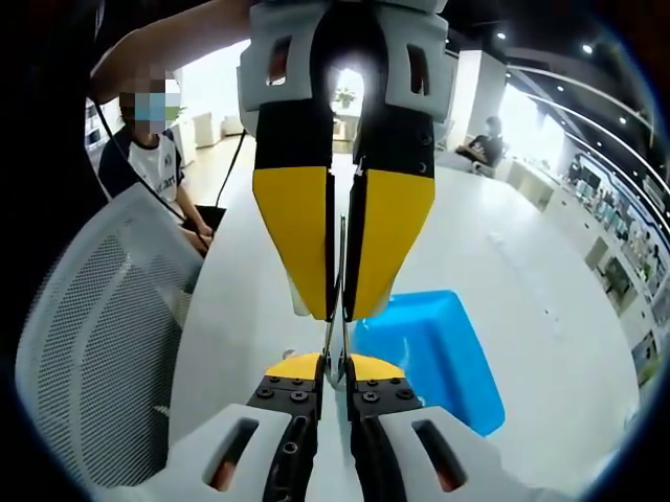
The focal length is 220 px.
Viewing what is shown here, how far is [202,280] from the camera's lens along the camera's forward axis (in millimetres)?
268

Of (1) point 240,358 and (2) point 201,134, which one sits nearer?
(1) point 240,358

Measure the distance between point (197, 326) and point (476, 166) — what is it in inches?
92.64

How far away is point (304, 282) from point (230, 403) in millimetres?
193

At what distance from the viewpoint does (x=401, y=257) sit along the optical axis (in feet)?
0.206

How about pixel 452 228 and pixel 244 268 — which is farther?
pixel 452 228

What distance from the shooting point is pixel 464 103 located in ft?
8.692

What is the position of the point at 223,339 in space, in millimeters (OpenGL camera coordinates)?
(-129, -94, -213)

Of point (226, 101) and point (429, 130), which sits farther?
point (226, 101)

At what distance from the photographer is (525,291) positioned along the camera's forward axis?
309mm

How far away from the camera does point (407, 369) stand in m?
0.208

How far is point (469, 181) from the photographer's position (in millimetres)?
716

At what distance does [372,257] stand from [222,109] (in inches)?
179.33

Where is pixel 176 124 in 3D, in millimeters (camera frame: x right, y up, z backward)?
(-2152, 1752, -1973)

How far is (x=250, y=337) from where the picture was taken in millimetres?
222

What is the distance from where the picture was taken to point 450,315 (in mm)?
227

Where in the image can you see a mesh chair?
(95,346)

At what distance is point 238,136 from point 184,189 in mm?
3832
